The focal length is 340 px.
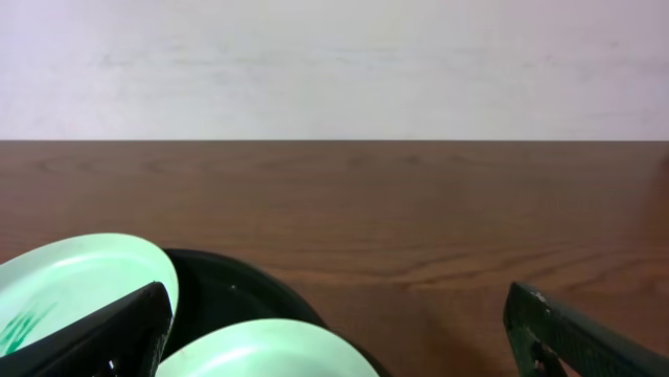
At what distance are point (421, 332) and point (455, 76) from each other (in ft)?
1.352

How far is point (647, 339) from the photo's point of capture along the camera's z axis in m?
0.265

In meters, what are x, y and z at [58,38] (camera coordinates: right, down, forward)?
(-0.440, -0.239, 0.540)

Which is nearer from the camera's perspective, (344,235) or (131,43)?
(344,235)

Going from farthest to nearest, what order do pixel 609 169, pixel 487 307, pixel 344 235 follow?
1. pixel 609 169
2. pixel 344 235
3. pixel 487 307

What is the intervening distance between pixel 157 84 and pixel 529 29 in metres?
0.595

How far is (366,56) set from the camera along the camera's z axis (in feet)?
1.735

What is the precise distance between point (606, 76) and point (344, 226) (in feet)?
1.591

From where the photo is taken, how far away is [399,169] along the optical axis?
50.8 centimetres

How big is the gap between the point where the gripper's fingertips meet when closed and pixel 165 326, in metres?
0.047

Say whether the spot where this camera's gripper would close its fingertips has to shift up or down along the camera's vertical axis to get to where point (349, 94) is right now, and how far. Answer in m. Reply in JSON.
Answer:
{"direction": "up", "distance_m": 0.187}

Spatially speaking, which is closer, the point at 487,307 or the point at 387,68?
the point at 487,307

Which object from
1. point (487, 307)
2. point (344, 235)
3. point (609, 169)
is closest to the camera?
point (487, 307)

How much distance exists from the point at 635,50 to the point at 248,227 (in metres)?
0.616

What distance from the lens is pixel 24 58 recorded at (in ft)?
1.837

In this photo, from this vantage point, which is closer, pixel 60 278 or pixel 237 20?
pixel 60 278

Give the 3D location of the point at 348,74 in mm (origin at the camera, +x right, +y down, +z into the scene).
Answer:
(28, -180, 545)

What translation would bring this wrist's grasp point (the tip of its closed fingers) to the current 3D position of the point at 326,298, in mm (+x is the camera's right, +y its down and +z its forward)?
(-4, 67, 214)

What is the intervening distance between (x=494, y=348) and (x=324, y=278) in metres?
0.155

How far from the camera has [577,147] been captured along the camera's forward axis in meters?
0.558

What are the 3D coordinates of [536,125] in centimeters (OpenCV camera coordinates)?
(34.6, -10.4, 56.8)

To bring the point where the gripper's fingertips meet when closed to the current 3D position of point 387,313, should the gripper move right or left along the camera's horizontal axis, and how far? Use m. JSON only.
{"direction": "right", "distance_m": 0.049}

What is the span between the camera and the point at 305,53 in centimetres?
53.3

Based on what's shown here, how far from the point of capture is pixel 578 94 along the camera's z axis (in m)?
0.540

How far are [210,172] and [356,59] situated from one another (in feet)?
0.941

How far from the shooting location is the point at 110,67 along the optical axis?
559 millimetres

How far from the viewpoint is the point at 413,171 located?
504mm
